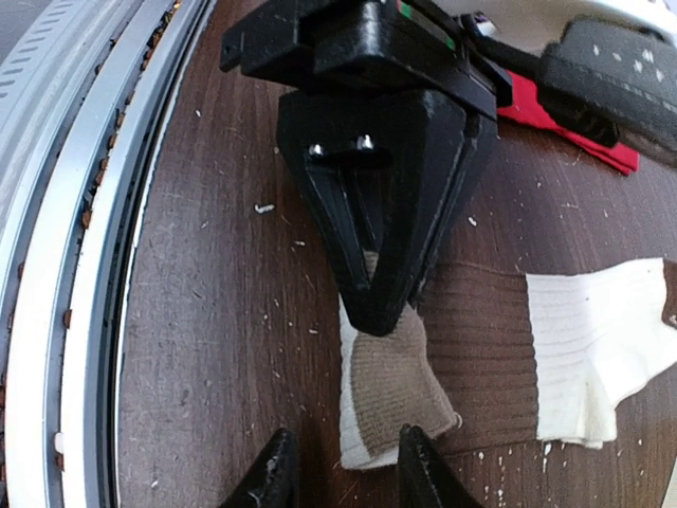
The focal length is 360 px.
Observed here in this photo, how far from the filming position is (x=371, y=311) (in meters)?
0.12

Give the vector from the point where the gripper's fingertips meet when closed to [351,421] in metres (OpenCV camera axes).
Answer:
(0.001, 0.000, 0.014)

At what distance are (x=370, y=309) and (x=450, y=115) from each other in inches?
2.58

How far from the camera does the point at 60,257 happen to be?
0.12 metres

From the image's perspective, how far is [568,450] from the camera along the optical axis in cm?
13.7

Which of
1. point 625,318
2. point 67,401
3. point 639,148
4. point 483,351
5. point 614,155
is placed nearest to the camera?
point 639,148

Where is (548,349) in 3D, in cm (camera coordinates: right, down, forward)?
(10.1, 4.9, 15.4)

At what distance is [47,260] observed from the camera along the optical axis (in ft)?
0.37

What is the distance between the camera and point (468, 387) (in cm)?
13.8

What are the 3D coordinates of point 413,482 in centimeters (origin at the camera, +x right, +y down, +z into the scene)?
(1.8, 5.8, 7.7)

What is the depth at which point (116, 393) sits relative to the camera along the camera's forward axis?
106 mm

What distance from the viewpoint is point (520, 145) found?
0.21 m

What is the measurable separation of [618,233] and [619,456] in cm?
15.3

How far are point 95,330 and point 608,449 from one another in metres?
0.26

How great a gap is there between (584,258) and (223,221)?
0.20 m

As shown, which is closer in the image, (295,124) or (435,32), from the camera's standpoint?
(435,32)

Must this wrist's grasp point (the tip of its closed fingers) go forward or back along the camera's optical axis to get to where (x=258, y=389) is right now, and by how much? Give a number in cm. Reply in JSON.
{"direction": "forward", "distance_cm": 2.8}

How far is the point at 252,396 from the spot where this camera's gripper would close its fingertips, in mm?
43

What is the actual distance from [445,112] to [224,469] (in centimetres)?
13.4

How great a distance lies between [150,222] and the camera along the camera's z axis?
13.4 centimetres

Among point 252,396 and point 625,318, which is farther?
point 625,318

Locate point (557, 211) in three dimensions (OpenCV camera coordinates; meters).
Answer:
(0.134, -0.025, 0.196)

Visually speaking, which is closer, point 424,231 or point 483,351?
point 424,231

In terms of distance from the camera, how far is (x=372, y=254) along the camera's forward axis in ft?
0.41

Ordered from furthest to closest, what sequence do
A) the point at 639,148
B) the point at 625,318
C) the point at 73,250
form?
the point at 625,318, the point at 73,250, the point at 639,148

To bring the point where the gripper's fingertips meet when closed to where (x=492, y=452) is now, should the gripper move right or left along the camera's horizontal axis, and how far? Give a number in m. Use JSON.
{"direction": "right", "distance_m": 0.062}
